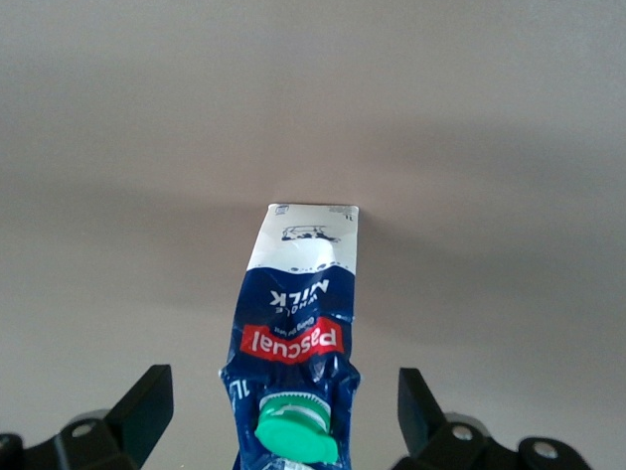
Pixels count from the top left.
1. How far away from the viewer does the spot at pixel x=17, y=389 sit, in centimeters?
44.9
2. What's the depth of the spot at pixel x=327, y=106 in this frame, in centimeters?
28.4
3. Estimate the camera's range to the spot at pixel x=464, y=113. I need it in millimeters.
279
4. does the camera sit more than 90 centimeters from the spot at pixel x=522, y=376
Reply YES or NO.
NO
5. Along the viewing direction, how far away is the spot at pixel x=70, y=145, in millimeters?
311
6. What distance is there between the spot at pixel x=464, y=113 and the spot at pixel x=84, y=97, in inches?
11.3
